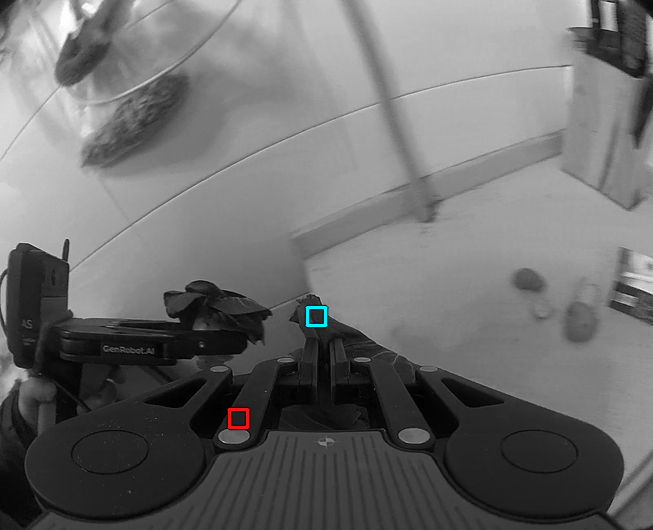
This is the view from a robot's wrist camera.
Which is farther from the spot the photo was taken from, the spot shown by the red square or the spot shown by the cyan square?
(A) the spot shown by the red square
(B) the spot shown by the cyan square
(B)

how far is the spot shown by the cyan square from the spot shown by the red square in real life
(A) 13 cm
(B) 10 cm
(B)

